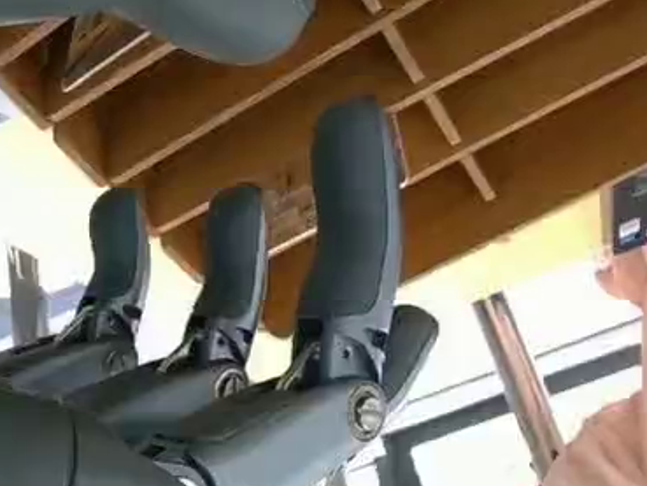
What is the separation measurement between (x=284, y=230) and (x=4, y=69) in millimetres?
96

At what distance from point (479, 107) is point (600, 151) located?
44 millimetres

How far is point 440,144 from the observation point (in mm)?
250

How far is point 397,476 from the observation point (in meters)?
3.390

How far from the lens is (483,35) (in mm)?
229

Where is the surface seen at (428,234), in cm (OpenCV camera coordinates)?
(3.8, -0.3, 27.5)

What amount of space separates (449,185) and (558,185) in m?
0.039

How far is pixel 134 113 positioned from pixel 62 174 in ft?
0.485

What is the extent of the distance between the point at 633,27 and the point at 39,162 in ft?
0.893

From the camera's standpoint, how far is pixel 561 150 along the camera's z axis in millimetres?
261

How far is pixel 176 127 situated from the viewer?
24.0 cm

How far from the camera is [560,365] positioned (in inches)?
124.57

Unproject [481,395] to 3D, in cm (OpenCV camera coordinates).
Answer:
(69.9, 68.0, 338.6)

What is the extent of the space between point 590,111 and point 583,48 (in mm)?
28

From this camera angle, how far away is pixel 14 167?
36.8 cm

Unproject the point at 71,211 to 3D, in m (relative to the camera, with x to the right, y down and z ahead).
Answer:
(-0.137, -0.017, 0.408)

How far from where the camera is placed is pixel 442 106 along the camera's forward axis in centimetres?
23.8

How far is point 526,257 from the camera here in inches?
24.30
